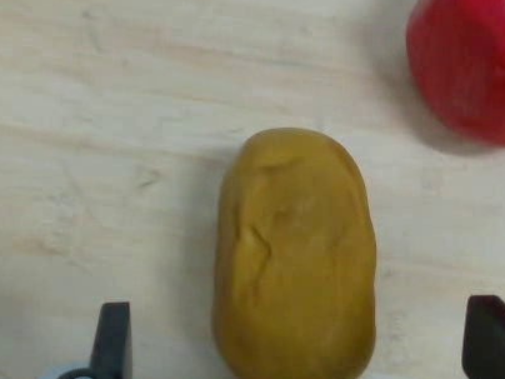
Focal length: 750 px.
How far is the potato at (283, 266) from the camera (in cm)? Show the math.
Physical size ~ 5.2 cm
Endpoints: (216, 266), (376, 268)
Size in the image = sqrt((376 - 216)**2 + (268 - 266)**2) = 160 px
Depth = focal length * physical size / size in the image = 750 * 5.2 / 160 = 24.4 cm
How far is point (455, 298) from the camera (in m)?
0.288
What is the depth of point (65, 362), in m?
0.275
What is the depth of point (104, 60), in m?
0.310
